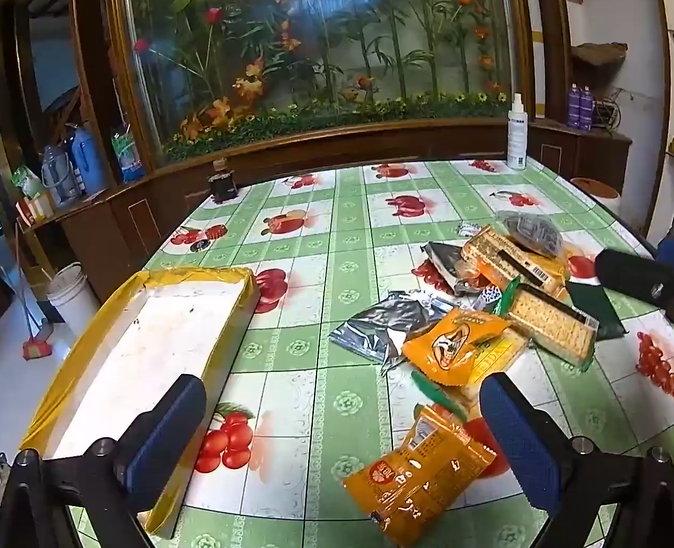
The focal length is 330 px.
In this image, point (239, 18) is behind point (187, 425) by roughly 934mm.
The estimated distance from point (239, 18) to point (203, 316) is 1327mm.
Point (404, 418) appears at a camera distance of 229mm.
The camera sees point (522, 348) at a depth of 244mm.
